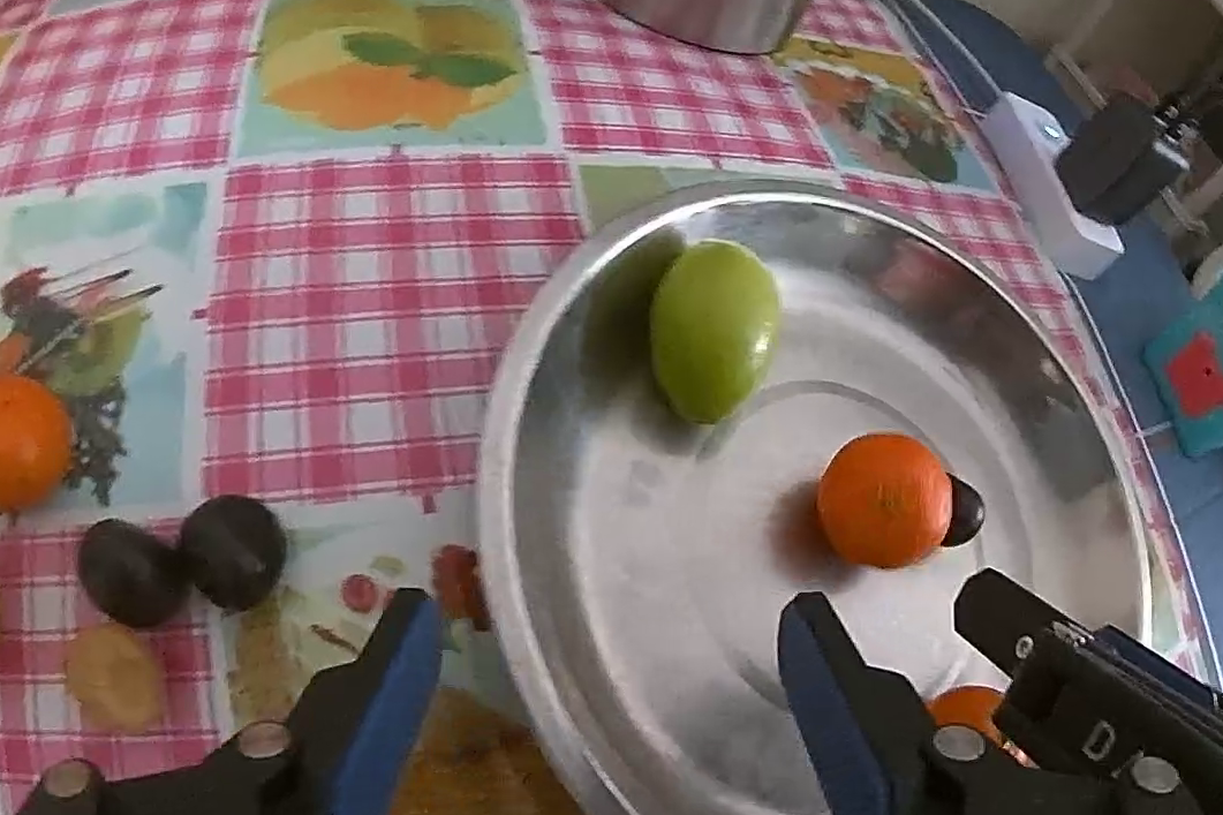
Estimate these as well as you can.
Operator: Tell me how wide the green fruit at column 715, row 315 is.
(A) 3.6 cm
(B) 1.7 cm
(C) 0.4 cm
(D) 0.8 cm
Robot: A
Operator: real length of the green fruit at column 715, row 315?
(A) 5.3 cm
(B) 2.6 cm
Robot: A
Operator: Compute the norm of the vector from the green fruit at column 715, row 315 to the small tan fruit at column 113, row 673.
(A) 17.8 cm
(B) 9.9 cm
(C) 31.9 cm
(D) 5.5 cm
Robot: A
